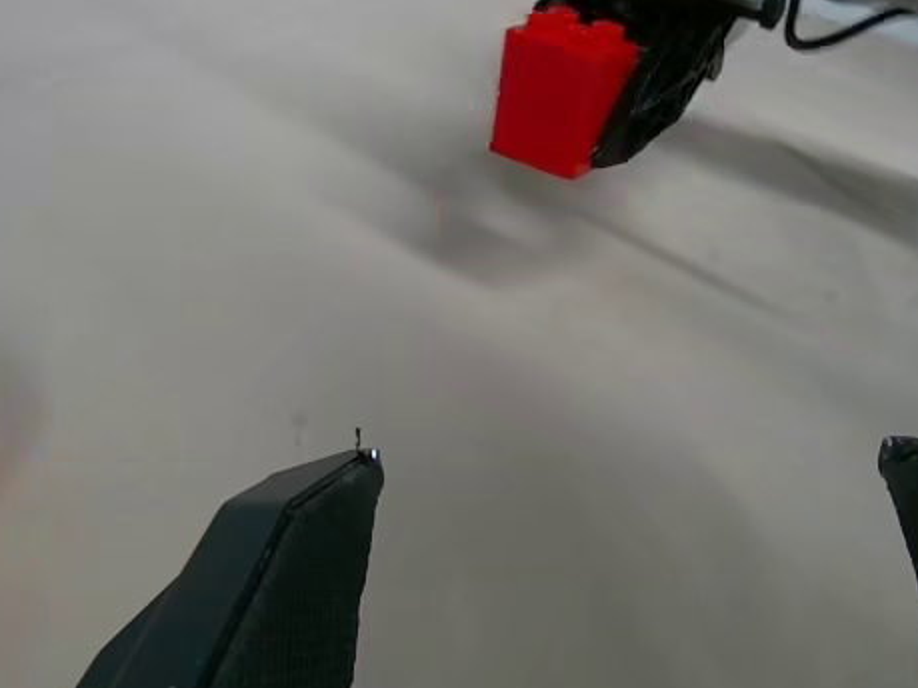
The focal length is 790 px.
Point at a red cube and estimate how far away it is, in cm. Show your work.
Position in the image: (563, 93)
Endpoints: (527, 165), (581, 21)
Apparent span = √((581 - 527)² + (165 - 21)²) = 154 px
Physical span ≈ 4.6 cm
Depth = focal length × physical span / apparent span = 790 × 4.6 / 154 = 23.6 cm
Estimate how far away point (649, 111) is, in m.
0.27
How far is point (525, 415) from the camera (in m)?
0.24
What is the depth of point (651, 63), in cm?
26.2
